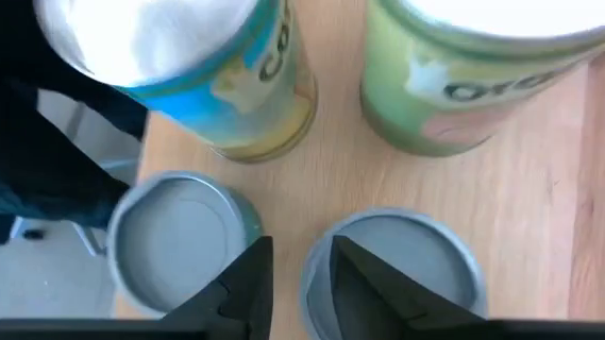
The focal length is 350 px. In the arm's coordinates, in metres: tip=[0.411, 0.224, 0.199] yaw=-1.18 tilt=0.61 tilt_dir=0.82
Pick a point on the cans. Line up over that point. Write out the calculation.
Cans: pixel (178, 236)
Spot straight below the gripper: (318, 254)
Gap right in the image ≈ -0.058 m
Gap up in the image ≈ 0.008 m
Image right, in the arm's axes = (cos(yaw), sin(yaw)) = (cos(-1.18), sin(-1.18)) = (0.381, -0.925)
Image up, in the arm's axes = (-sin(yaw), cos(yaw)) = (0.925, 0.381)
Move = gap right × image right + gap up × image up = -0.058 × (0.381, -0.925) + 0.008 × (0.925, 0.381) = (-0.015, 0.057) m
Goal = tip + move = (0.411, 0.224) + (-0.015, 0.057) = (0.396, 0.281) m
Distance to move = √((-0.015)² + 0.057²) = 0.059 m
Already lined up (within 0.02 m)? 0.059 ≥ 0.02, so no
